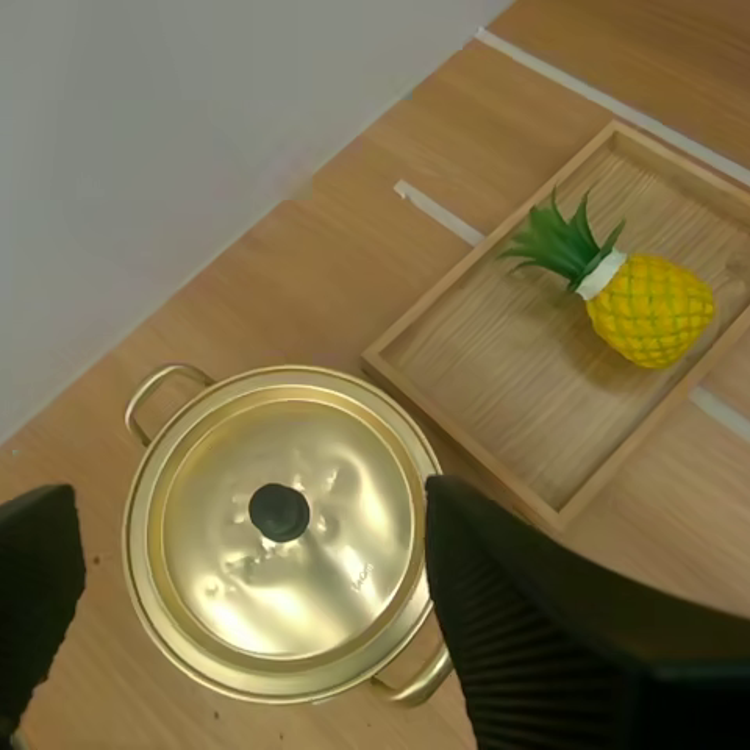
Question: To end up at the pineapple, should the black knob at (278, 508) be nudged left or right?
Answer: right

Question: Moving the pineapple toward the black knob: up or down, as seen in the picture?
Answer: down

